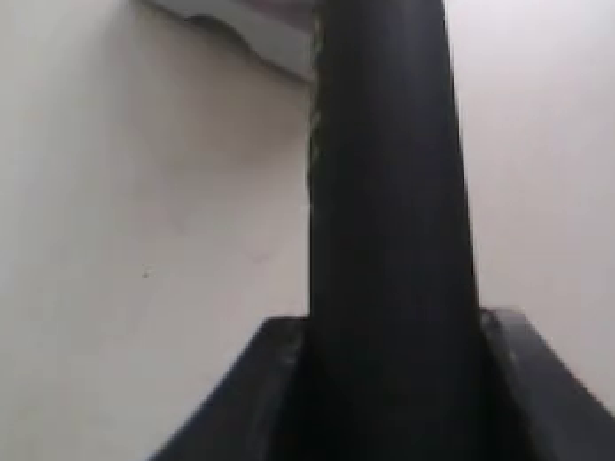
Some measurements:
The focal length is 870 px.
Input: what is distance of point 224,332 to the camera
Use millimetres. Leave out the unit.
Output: 256
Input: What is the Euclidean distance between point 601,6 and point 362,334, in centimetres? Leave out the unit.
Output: 28.1
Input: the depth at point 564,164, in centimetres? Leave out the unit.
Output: 29.6
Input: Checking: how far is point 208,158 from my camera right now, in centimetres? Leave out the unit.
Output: 28.3
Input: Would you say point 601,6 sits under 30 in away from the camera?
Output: Yes.
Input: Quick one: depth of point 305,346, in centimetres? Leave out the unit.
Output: 10.7
